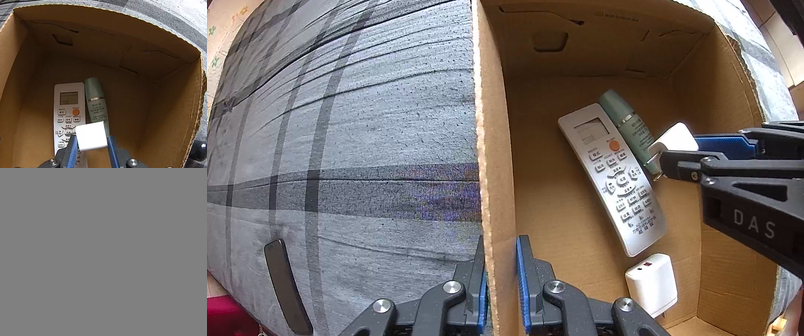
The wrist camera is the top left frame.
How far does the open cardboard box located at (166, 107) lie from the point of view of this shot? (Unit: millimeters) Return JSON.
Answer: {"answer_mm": 145}
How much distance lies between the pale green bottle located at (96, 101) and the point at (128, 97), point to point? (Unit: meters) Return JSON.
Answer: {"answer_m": 0.055}
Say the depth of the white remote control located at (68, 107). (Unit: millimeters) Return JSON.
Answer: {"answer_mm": 173}
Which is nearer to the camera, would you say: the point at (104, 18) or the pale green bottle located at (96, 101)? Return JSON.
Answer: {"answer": "point at (104, 18)"}
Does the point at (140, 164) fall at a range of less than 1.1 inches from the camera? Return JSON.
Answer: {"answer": false}
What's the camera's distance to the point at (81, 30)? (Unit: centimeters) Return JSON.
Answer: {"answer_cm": 13.5}
